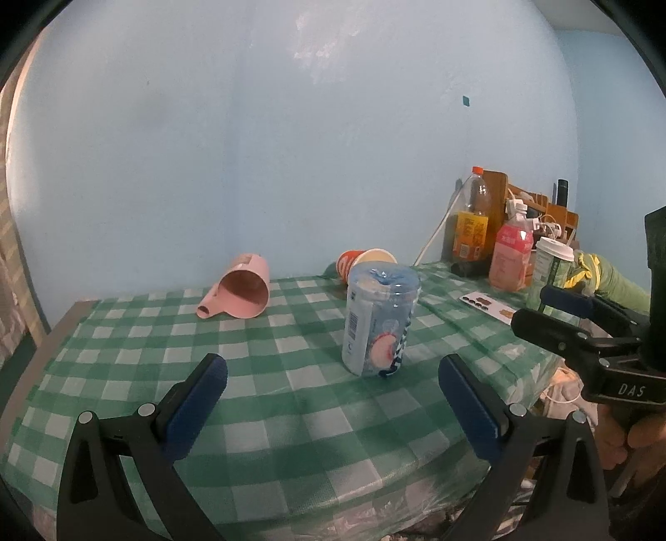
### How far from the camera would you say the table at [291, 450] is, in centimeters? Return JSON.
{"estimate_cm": 16.5}

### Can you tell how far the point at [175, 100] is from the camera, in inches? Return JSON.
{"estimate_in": 11.6}

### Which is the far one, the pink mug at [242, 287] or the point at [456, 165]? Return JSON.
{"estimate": "point at [456, 165]"}

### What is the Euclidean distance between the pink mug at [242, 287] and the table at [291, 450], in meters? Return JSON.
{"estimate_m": 0.287}

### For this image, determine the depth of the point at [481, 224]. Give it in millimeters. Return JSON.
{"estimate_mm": 549}

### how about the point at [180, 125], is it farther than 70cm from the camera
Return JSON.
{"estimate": false}

